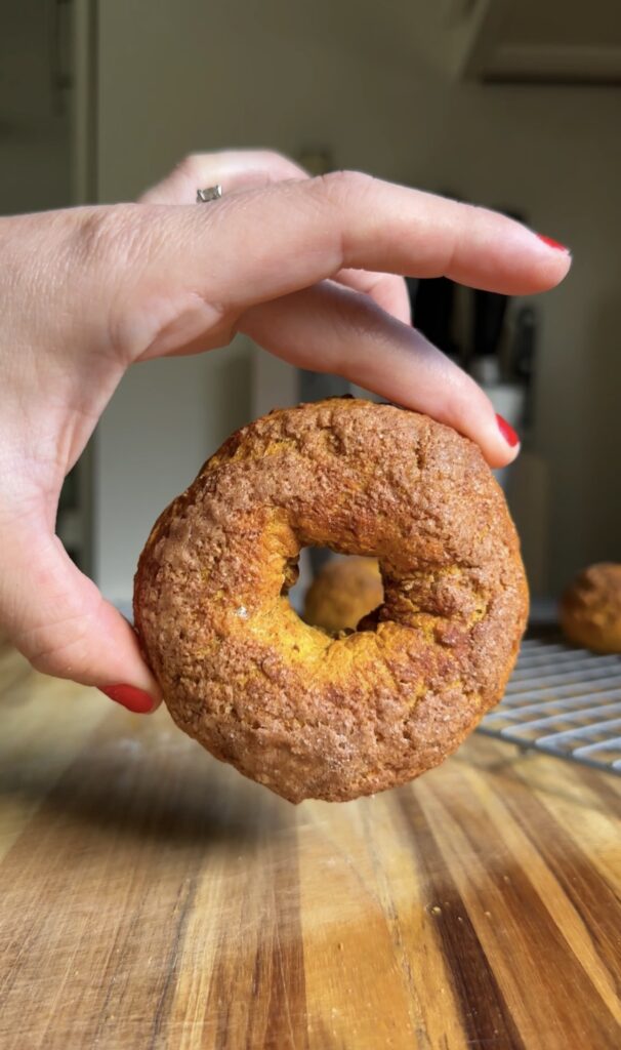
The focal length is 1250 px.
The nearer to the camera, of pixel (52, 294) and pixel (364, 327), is pixel (52, 294).
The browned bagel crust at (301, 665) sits 276 mm from the camera.
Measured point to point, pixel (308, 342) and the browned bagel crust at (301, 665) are 84 mm apart.
